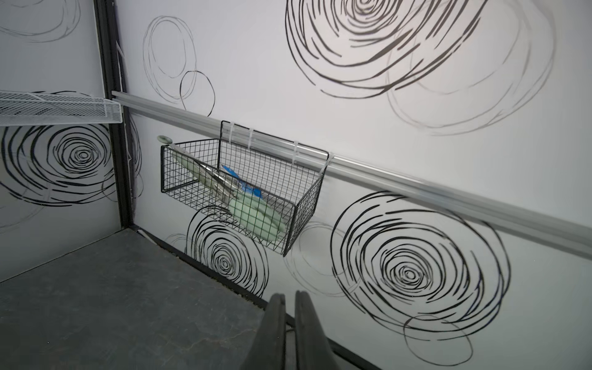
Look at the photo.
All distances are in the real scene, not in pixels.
Question: How far is point x=145, y=284 to point x=407, y=335? No need to be exact. Tell me briefly.
Answer: Approximately 66 centimeters.

Question: At what distance from the camera does point x=441, y=206 appear? No need to be exact. Tell me briefly.
Answer: It's roughly 34 centimeters from the lens.

Question: Measure point x=72, y=287 to point x=384, y=12, straight line. No need to be exact. Tell me briefly.
Answer: My estimate is 87 centimeters.

Question: depth of point x=407, y=335
No need to be exact. Tell me briefly.
Answer: 46 centimeters.

Question: What's the depth to point x=384, y=12? No need to be exact. Tell me briefly.
Answer: I'd estimate 33 centimeters.

Question: For the log: distance between point x=71, y=265 and point x=232, y=234? No need to be exact. Tell me briefly.
Answer: Around 43 centimeters, point to point.

Question: From the camera, how far is point x=71, y=265? No need to be exact. Tell me briefly.
Answer: I'd say 56 centimeters.

